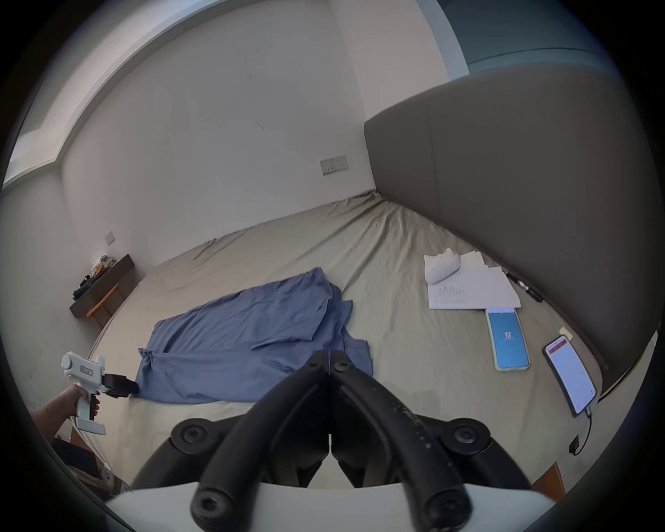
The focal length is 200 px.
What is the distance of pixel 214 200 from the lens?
117.8cm

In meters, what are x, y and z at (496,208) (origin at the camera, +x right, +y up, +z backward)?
(0.404, 0.143, -0.361)

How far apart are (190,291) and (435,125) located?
3.656ft

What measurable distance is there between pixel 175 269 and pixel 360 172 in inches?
55.96

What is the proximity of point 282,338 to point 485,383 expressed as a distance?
1.306 feet

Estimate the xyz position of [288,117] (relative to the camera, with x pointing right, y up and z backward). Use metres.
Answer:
(-0.282, 0.948, -1.001)

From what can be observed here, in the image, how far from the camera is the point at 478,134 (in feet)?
1.037

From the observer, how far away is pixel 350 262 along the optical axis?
60.6 centimetres

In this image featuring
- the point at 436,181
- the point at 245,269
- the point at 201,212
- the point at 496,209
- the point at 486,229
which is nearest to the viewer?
the point at 496,209

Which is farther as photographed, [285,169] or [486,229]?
[285,169]

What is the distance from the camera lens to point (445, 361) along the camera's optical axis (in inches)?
10.68

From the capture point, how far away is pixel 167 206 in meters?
1.109

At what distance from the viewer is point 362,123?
1.079 m

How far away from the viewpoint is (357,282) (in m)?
0.516

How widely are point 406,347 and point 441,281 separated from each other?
203 mm

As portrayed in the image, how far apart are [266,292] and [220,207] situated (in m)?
1.001

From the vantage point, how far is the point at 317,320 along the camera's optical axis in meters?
0.423

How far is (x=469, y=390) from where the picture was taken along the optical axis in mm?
215

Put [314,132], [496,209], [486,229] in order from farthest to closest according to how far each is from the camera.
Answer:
[314,132]
[486,229]
[496,209]

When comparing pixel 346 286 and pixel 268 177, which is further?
pixel 268 177

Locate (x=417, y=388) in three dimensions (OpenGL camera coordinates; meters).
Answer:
(0.133, -0.191, -0.250)

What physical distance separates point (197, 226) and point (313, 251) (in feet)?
3.604

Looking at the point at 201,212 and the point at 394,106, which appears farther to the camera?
the point at 201,212
